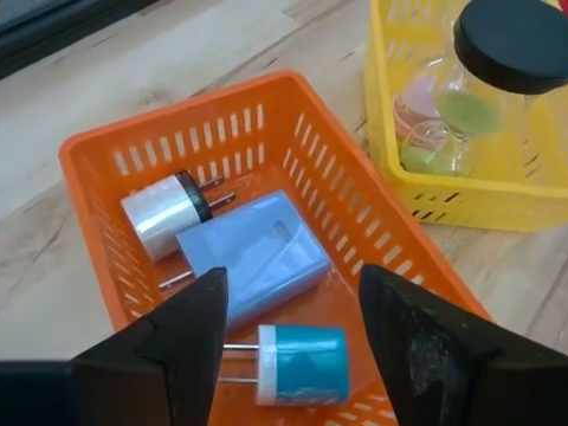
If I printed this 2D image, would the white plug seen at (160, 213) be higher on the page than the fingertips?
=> yes
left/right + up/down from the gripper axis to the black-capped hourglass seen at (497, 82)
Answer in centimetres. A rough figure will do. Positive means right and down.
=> 7, -5
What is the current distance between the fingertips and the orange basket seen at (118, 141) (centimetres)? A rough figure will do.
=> 10
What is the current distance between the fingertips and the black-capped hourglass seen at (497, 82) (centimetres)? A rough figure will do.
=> 10
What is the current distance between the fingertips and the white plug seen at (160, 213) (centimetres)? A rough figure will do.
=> 9
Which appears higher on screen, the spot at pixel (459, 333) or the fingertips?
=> the fingertips
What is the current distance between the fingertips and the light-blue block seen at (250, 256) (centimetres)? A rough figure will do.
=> 6
